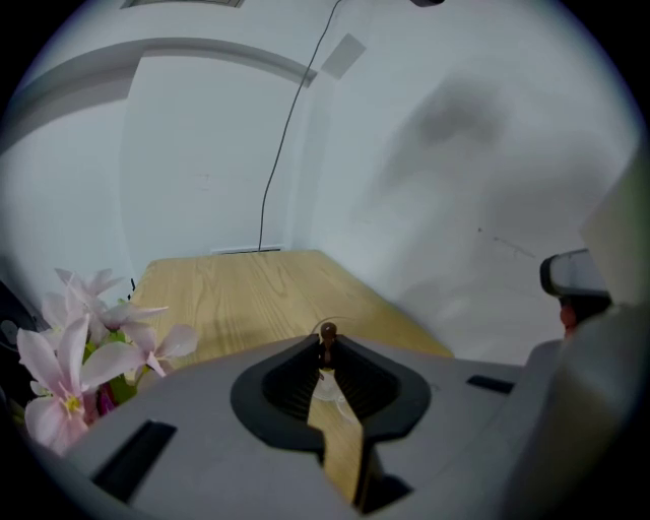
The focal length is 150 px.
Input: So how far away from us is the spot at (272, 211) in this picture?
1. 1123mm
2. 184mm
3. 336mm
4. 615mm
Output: 4.
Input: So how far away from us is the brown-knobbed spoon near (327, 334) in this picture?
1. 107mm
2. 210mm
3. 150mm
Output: 1.
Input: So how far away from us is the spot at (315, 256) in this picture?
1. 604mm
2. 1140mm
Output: 1.
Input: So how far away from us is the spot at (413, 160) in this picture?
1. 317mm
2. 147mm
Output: 1.
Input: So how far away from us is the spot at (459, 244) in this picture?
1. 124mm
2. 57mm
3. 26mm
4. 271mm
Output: 4.
